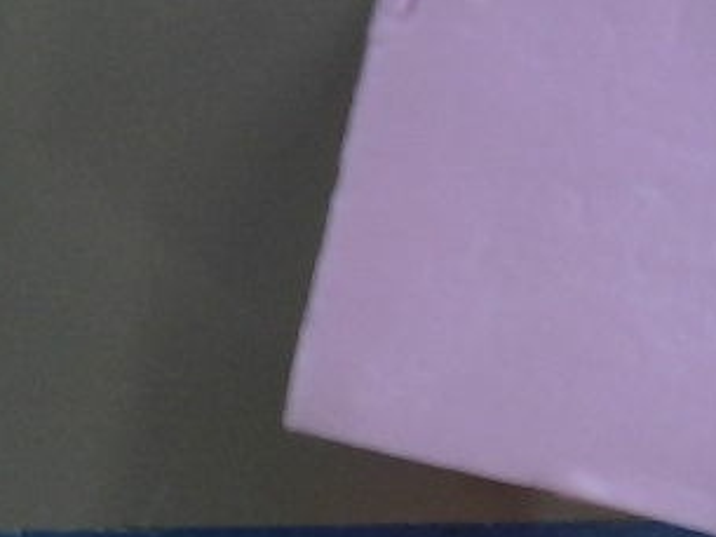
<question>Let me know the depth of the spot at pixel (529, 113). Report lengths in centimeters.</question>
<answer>It's roughly 10.1 centimeters from the lens.</answer>
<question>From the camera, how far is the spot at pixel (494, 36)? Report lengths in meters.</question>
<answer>Depth: 0.101 meters.</answer>
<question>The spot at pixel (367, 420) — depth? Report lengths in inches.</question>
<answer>Maybe 4.1 inches.</answer>
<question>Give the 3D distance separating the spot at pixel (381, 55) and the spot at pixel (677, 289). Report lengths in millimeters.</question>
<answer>About 35 millimeters apart.</answer>
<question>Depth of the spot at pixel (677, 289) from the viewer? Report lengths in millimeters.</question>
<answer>I'd say 102 millimeters.</answer>
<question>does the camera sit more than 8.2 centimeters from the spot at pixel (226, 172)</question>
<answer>Yep</answer>
